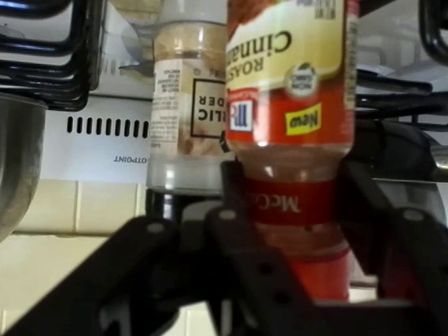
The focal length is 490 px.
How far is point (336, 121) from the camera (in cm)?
15.0
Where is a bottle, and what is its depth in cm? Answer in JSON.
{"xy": [292, 6], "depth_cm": 14.7}
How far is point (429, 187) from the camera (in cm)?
36.4
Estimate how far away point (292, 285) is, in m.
0.09
